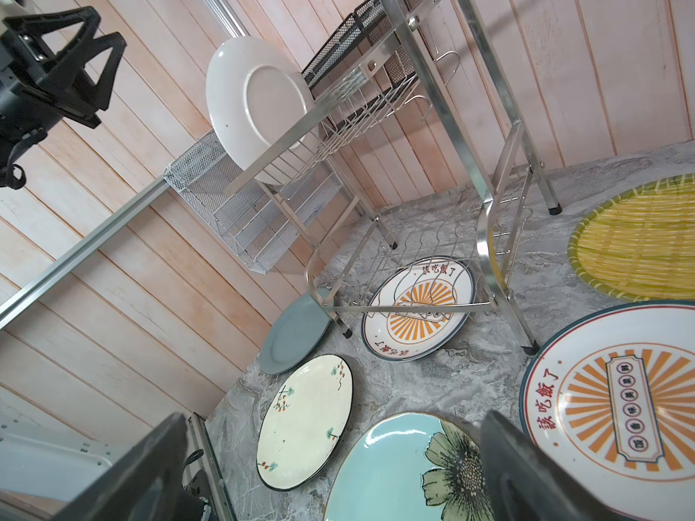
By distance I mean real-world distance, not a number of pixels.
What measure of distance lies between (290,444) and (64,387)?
0.548m

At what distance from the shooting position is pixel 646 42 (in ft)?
1.326

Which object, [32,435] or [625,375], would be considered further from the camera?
[32,435]

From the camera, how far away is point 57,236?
62.2 cm

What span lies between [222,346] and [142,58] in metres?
0.707

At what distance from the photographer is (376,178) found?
0.915 m

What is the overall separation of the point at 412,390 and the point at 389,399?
37 millimetres

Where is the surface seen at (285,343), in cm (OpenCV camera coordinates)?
(-15.1, 18.4, 71.7)

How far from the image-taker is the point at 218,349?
32.17 inches

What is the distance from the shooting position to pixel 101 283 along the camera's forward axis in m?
0.666

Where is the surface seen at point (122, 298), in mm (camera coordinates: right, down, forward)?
(-531, 84, 689)

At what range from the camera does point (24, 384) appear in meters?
0.597

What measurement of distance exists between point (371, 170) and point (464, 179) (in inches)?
10.87

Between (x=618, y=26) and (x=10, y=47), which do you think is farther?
(x=618, y=26)

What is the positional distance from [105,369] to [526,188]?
2.971 feet

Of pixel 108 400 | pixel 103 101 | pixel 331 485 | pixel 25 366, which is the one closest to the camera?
pixel 103 101

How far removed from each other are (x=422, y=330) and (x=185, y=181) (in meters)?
0.596

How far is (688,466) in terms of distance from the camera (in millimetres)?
229

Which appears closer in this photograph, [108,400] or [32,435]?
[32,435]

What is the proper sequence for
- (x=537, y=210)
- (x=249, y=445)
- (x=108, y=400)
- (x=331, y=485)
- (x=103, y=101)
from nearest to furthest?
(x=103, y=101) < (x=331, y=485) < (x=537, y=210) < (x=249, y=445) < (x=108, y=400)

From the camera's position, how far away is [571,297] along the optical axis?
37.1 centimetres

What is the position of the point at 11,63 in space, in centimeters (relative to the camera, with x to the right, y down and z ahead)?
(-31.7, -17.4, 26.9)

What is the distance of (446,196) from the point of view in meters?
0.727
